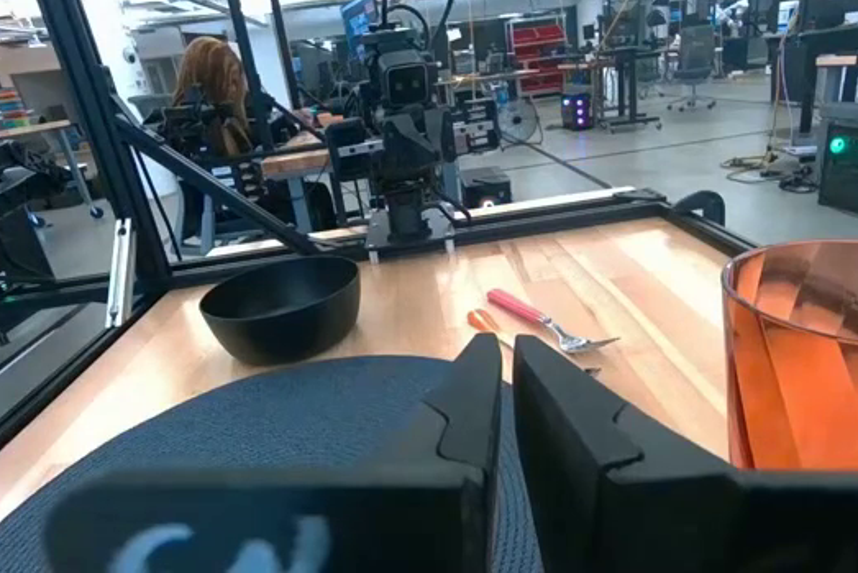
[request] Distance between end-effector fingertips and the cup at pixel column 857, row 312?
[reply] approx. 18.6 cm
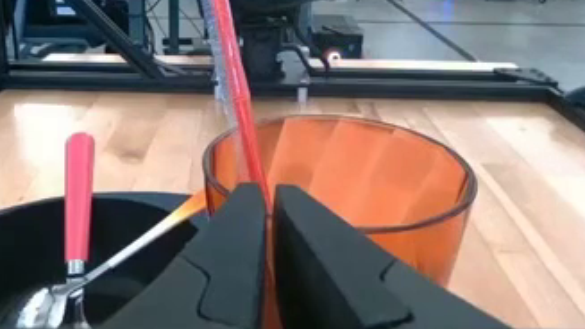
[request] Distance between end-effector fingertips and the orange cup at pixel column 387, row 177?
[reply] approx. 13.0 cm
